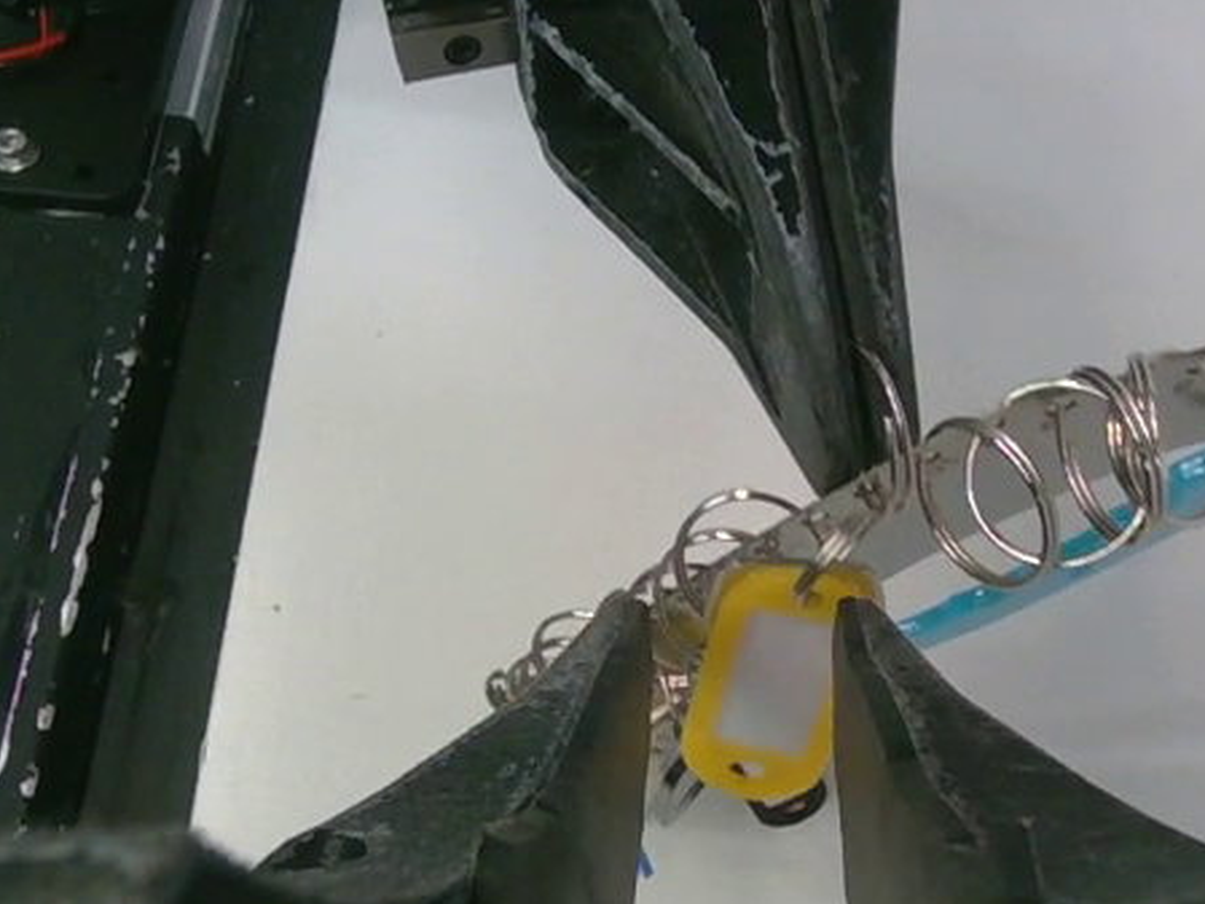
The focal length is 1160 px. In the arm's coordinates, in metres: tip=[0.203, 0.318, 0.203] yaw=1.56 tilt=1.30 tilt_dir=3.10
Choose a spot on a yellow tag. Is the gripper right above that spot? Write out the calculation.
Yellow tag: at (755, 741)
Going straight down, the gripper lands at: (733, 636)
Error right in the image ≈ 0.005 m
Error up in the image ≈ -0.012 m
Image right, in the arm's axes = (cos(yaw), sin(yaw)) = (cos(1.56), sin(1.56)) = (0.011, 1.000)
Image up, in the arm's axes = (-sin(yaw), cos(yaw)) = (-1.000, 0.011)
Move = error right · image right + error up · image up = 0.005 · (0.011, 1.000) + (-0.012) · (-1.000, 0.011) = (0.012, 0.005) m
New position = tip + move = (0.203, 0.318) + (0.012, 0.005) = (0.215, 0.323) m
Distance to move = √(0.012² + 0.005²) = 0.013 m
Lined up (within 0.02 m)? 0.013 < 0.02, so yes
